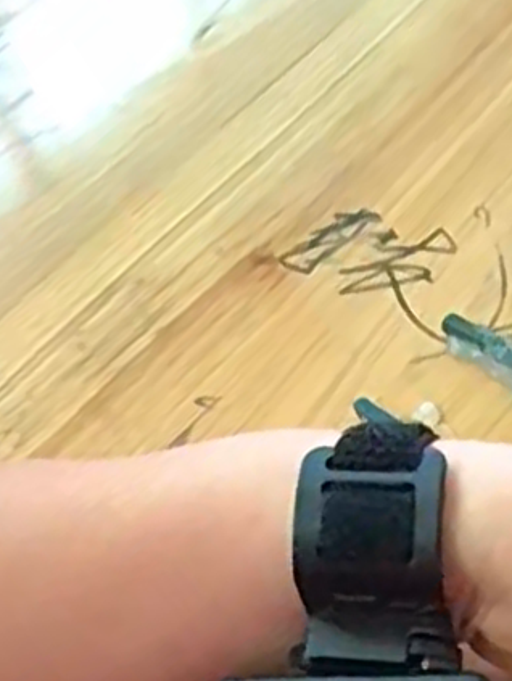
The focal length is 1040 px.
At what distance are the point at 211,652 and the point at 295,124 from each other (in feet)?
0.851

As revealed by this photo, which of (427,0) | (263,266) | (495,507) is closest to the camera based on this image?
(495,507)

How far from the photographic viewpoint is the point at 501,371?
35.2 centimetres

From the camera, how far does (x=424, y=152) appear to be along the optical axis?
0.434 meters

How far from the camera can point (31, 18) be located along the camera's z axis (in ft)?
1.780

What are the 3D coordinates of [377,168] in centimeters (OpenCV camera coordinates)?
(5.0, -7.1, 43.1)

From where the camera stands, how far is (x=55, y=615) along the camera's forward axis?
0.894 ft

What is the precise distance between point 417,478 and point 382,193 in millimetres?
205

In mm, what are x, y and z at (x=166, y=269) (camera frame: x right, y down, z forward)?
(-35, -28, 415)

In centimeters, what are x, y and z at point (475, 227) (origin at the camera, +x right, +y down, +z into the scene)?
(8.5, -4.3, 40.1)

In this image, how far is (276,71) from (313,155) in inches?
2.39

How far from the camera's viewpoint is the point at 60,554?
269 millimetres

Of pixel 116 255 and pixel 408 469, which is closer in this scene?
pixel 408 469

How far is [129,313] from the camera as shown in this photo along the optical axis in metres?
0.403

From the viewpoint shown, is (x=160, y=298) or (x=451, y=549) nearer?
(x=451, y=549)

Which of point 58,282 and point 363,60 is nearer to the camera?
point 58,282

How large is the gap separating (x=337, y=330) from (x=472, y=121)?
0.413 ft

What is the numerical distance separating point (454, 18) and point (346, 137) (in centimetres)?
9.6

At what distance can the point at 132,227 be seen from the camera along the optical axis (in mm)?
430

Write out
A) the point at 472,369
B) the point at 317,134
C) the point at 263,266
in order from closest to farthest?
the point at 472,369 → the point at 263,266 → the point at 317,134

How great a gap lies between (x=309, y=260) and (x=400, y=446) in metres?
0.172

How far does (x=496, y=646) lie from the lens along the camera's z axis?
0.816 feet

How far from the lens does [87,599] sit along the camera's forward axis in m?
0.270
